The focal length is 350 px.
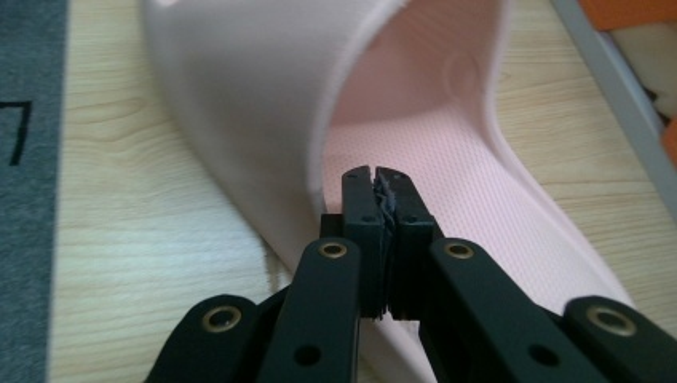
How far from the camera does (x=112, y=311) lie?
115 millimetres

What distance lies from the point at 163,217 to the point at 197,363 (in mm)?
91

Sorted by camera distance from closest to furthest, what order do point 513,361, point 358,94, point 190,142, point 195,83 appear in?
1. point 513,361
2. point 195,83
3. point 190,142
4. point 358,94

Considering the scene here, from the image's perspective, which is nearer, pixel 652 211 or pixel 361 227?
pixel 361 227

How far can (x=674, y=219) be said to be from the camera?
171mm

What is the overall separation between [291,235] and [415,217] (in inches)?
1.57

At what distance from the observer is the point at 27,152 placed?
2.413 feet

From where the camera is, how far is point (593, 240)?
0.524ft

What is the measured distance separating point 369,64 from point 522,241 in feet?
0.34

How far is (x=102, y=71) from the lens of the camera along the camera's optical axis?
14.5 centimetres

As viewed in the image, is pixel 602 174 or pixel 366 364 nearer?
pixel 366 364

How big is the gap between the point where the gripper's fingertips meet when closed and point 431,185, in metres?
0.05

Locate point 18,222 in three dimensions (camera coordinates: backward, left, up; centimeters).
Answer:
(-68.7, 64.0, -6.2)

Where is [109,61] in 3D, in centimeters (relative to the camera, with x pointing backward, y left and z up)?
(-14.7, 9.8, 5.6)

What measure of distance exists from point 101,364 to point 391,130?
0.458 ft

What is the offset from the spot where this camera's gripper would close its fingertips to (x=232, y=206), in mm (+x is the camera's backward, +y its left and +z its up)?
(-23, 51, -4)

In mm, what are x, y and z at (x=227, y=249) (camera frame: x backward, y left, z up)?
(-128, 41, -22)

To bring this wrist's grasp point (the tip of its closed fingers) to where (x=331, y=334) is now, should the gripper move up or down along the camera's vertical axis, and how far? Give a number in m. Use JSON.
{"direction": "down", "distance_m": 0.020}

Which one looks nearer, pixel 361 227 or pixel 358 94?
pixel 361 227

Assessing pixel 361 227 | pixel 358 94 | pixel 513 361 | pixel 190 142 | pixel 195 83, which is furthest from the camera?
pixel 358 94

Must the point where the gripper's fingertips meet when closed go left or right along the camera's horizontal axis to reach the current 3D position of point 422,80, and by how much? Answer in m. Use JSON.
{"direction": "right", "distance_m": 0.030}

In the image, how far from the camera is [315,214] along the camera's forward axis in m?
0.09

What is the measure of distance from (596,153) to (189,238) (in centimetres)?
19.9

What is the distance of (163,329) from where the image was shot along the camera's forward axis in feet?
0.38

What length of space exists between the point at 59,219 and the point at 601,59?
27.0 centimetres

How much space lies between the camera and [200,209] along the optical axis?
132mm

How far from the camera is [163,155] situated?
13.6 centimetres
